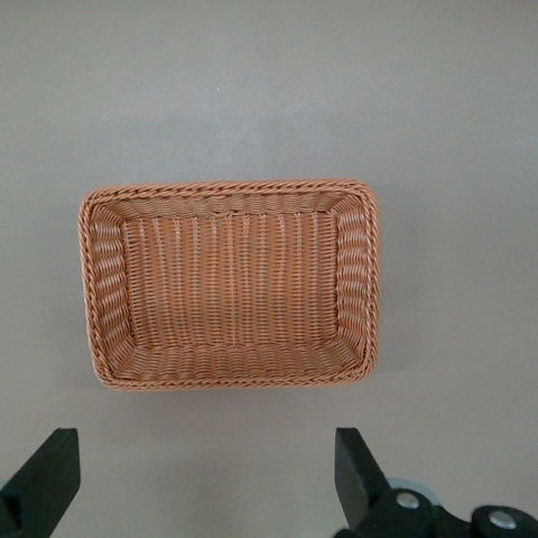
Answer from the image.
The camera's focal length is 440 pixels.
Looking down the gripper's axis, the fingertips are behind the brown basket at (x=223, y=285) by 0.403 metres.
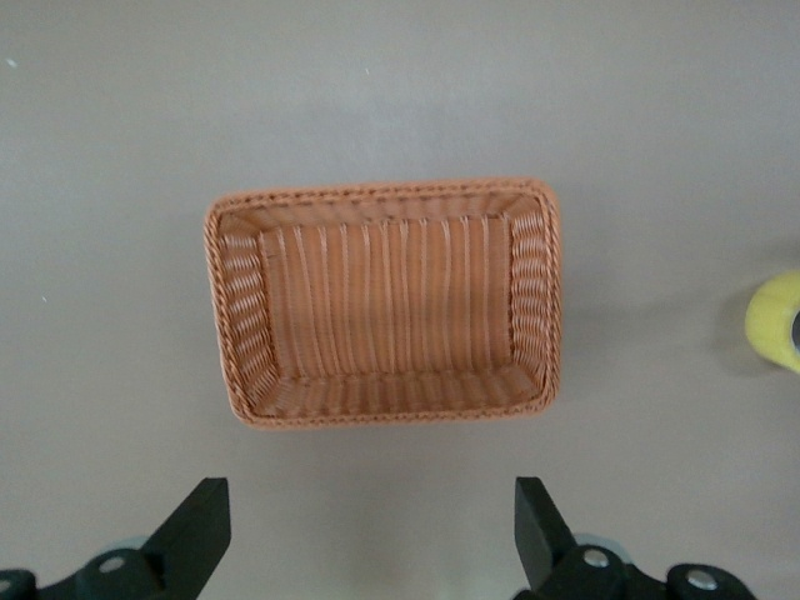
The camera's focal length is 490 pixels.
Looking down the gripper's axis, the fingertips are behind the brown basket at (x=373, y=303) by 0.379 metres.
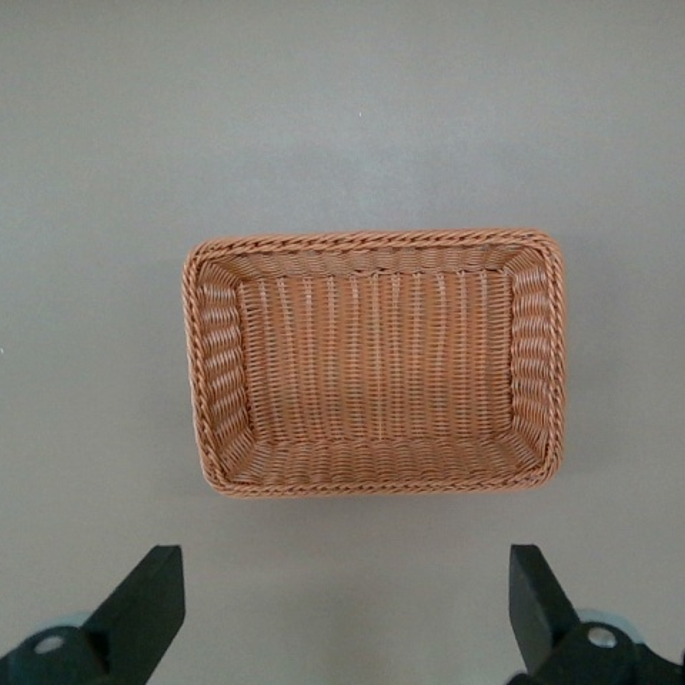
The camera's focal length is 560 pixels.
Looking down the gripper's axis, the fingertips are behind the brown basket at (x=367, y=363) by 0.403 metres.
